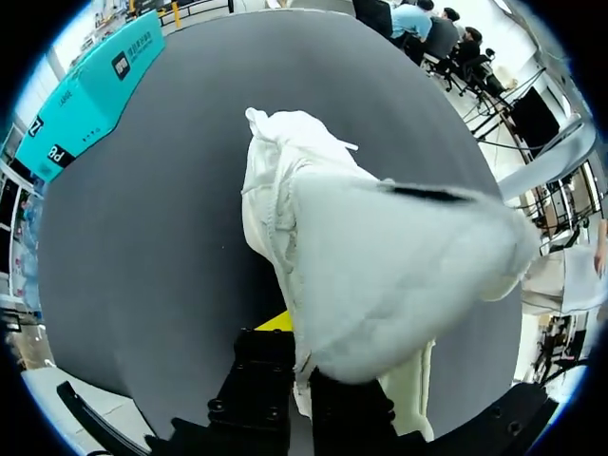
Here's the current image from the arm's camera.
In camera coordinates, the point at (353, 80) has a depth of 25 centimetres.
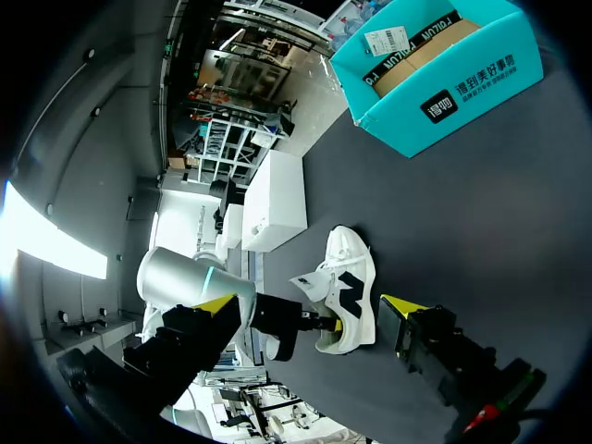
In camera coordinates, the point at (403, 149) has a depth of 31 centimetres.
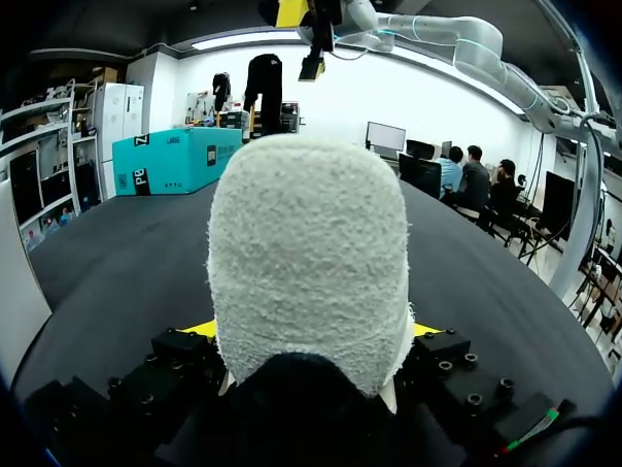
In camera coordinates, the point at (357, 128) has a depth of 293 centimetres.
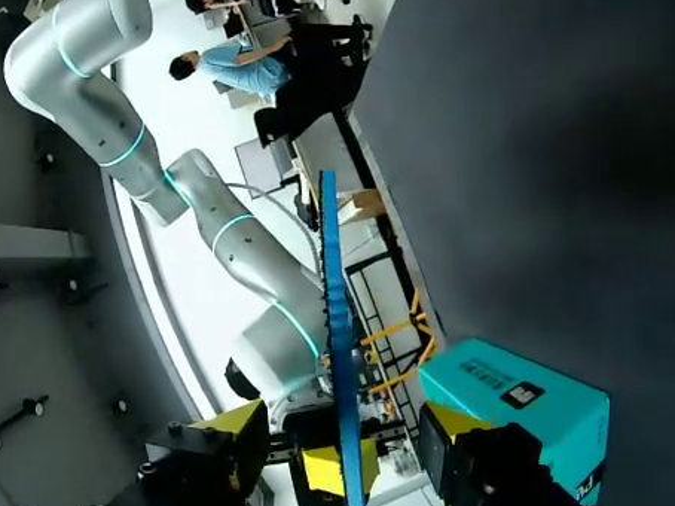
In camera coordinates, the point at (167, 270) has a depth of 296 centimetres.
